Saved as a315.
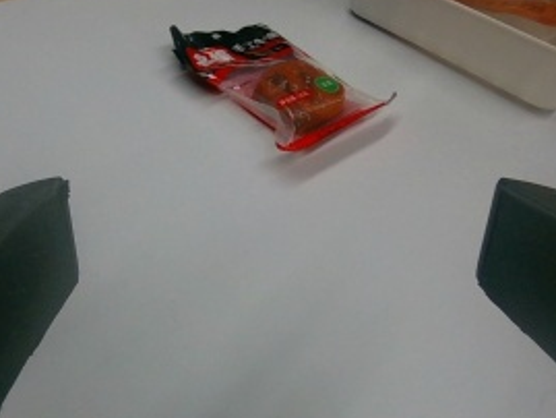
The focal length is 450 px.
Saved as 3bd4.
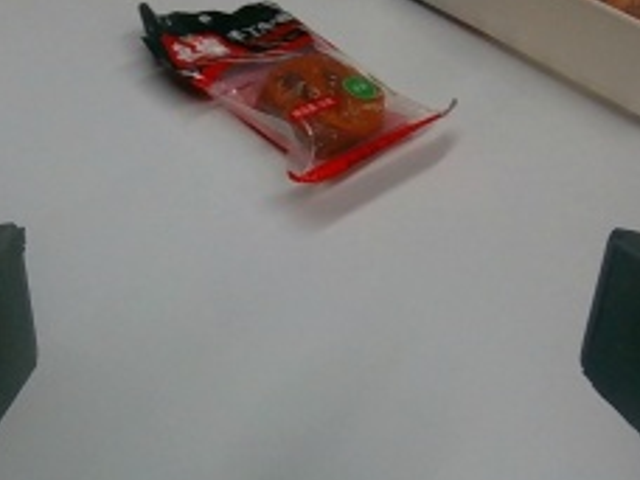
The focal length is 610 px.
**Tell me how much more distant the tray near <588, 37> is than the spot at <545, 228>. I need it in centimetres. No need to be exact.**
about 8 cm

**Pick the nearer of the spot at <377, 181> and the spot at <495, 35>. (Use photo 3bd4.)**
the spot at <377, 181>

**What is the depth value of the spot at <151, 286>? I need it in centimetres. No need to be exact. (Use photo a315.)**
about 20 cm

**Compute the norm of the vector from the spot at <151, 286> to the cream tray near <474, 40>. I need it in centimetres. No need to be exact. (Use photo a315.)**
about 33 cm

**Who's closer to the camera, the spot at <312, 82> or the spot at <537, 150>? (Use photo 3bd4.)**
the spot at <312, 82>

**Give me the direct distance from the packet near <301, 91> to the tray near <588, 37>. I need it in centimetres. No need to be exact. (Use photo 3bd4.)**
about 19 cm

